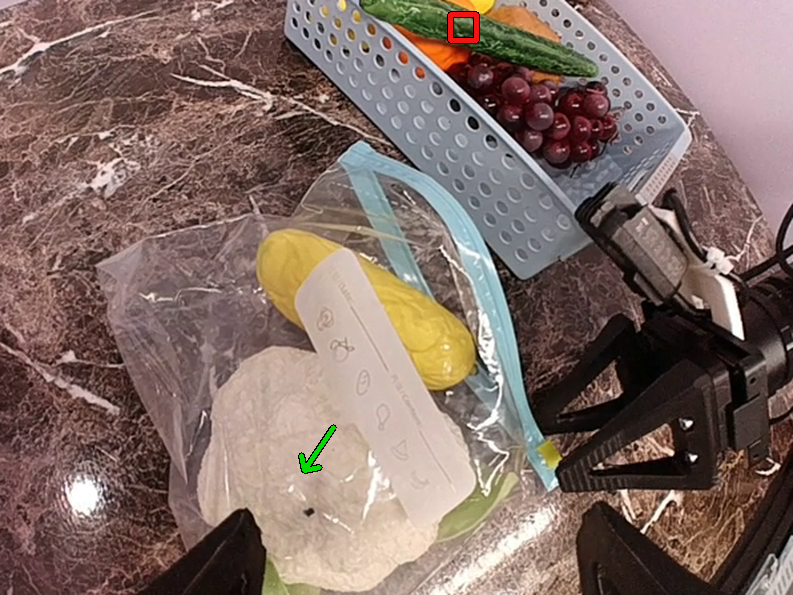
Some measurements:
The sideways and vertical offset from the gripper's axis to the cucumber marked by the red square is 2.9 centimetres right and 13.6 centimetres up.
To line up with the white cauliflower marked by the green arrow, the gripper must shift left.
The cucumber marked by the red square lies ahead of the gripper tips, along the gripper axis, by 23.7 centimetres.
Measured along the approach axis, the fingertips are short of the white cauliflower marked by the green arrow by 6.0 centimetres.
